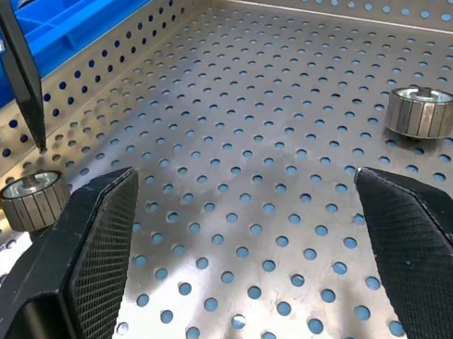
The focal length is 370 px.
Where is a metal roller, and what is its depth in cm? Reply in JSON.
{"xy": [421, 112], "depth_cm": 20.4}
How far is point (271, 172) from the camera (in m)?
0.226
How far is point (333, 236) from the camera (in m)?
0.192
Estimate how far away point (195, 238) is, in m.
0.204
